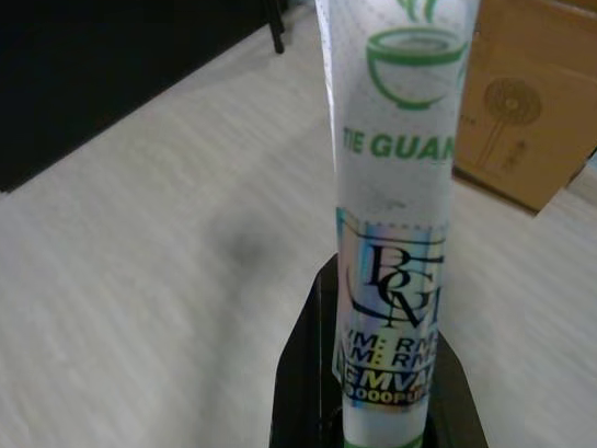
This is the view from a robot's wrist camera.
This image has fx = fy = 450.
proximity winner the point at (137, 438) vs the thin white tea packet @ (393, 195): The thin white tea packet @ (393, 195)
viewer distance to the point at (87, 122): 92.4 centimeters
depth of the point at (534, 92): 57.0 centimeters
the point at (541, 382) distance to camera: 65.6 centimeters
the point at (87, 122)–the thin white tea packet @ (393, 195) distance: 100.2 centimeters
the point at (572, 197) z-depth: 79.0 centimeters
